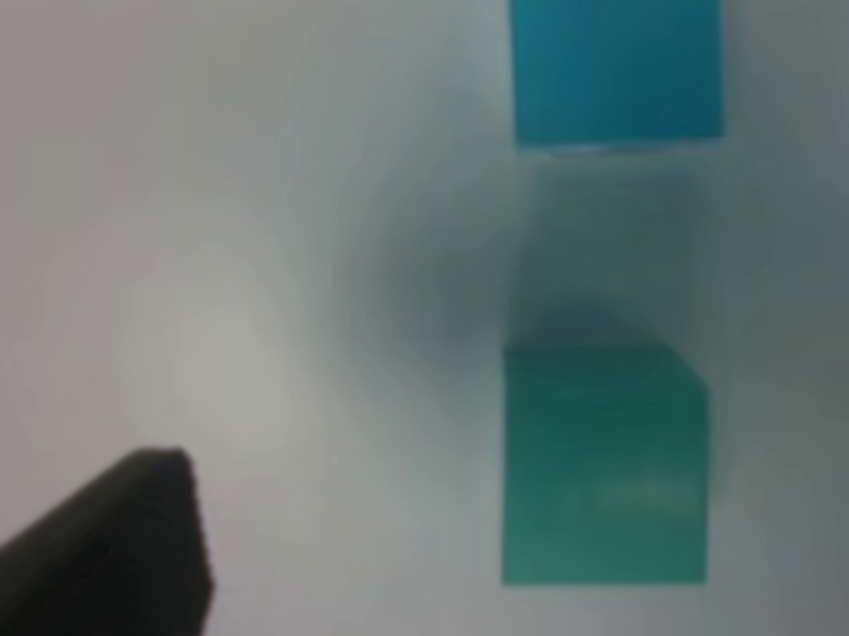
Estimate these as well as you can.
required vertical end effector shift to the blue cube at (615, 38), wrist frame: up: 0.032 m
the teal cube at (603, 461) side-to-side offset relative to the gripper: right: 0.008 m
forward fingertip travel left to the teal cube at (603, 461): 0.059 m
